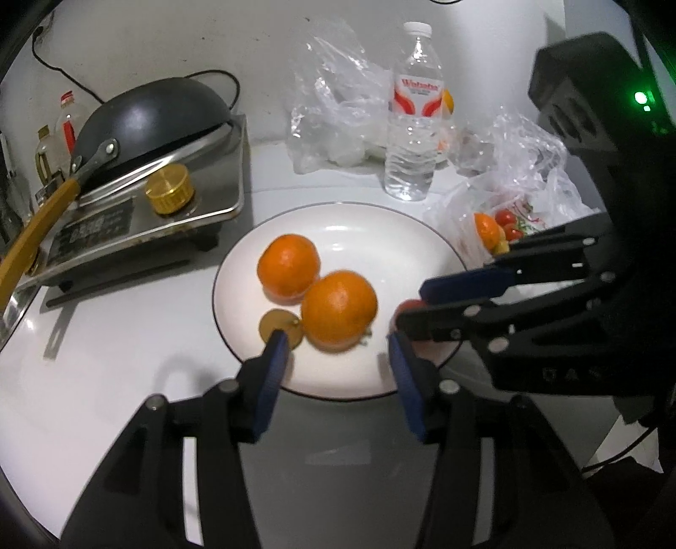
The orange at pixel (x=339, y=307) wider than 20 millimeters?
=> Yes
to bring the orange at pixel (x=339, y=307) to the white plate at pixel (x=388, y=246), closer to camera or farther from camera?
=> Farther
